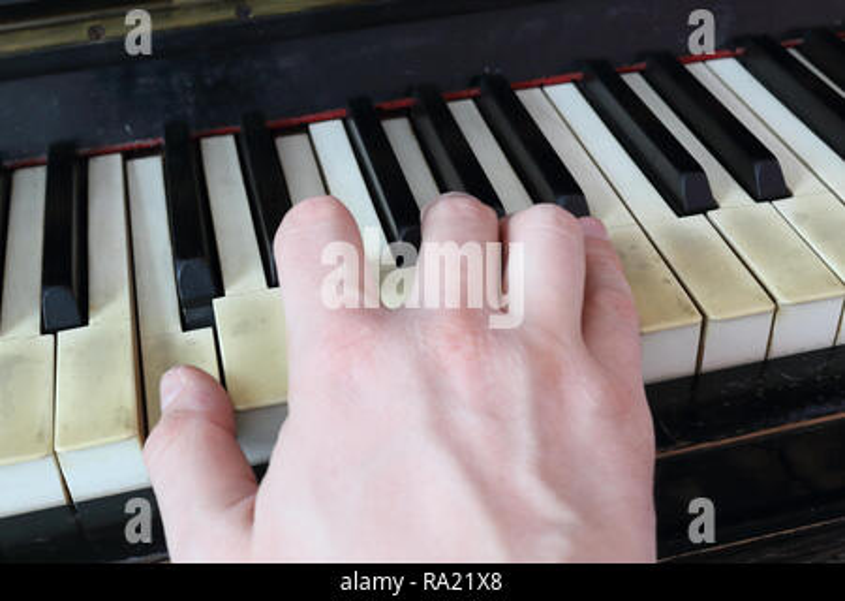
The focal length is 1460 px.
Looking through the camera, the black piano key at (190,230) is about 23.2 in away.
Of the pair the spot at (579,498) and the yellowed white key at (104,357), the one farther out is the yellowed white key at (104,357).
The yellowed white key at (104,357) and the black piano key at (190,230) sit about 2.9 in from each other.
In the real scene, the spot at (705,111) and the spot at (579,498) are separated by 10.1 in, point to point.
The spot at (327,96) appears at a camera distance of 26.5 in.
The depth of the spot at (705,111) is 25.9 in.
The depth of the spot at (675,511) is 22.7 in.
